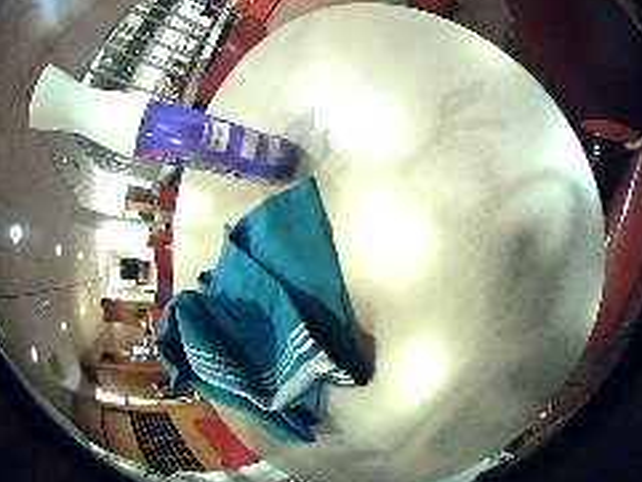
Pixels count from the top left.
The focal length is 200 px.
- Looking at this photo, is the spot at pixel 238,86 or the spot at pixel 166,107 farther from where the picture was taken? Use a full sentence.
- Out of the spot at pixel 238,86 and the spot at pixel 166,107, the one further from the camera is the spot at pixel 238,86.
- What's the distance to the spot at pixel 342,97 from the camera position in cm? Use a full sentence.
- The spot at pixel 342,97 has a depth from the camera of 14.9 centimeters.
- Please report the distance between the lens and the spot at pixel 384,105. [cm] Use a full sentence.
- The spot at pixel 384,105 appears at a camera distance of 12.4 centimeters.
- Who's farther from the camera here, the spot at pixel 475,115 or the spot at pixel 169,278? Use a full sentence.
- In this photo, of the spot at pixel 475,115 and the spot at pixel 169,278, the more distant one is the spot at pixel 169,278.
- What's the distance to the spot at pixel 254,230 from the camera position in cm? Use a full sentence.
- The range from the camera to the spot at pixel 254,230 is 23.2 centimeters.
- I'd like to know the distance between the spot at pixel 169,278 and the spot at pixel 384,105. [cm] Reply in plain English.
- Straight-line distance, the spot at pixel 169,278 to the spot at pixel 384,105: 175.8 centimeters.
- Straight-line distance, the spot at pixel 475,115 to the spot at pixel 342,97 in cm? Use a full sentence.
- In the real scene, the spot at pixel 475,115 and the spot at pixel 342,97 are separated by 11.7 centimeters, point to point.
